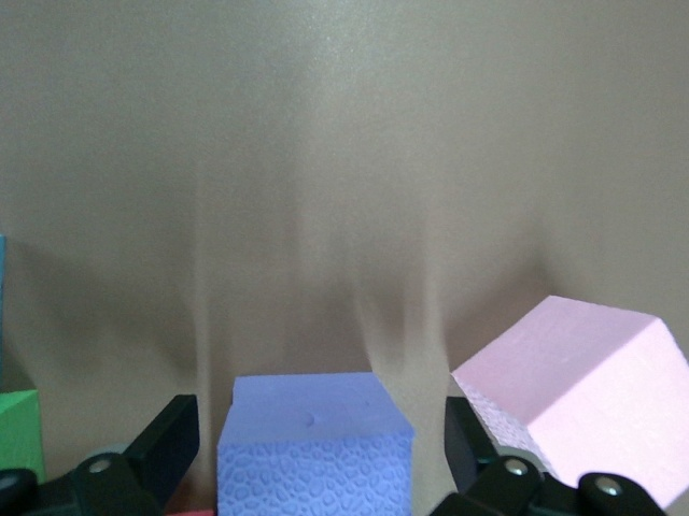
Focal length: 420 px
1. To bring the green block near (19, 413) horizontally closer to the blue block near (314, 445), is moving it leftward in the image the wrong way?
yes
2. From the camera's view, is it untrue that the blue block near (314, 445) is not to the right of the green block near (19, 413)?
yes
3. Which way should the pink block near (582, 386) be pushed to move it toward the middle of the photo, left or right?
left
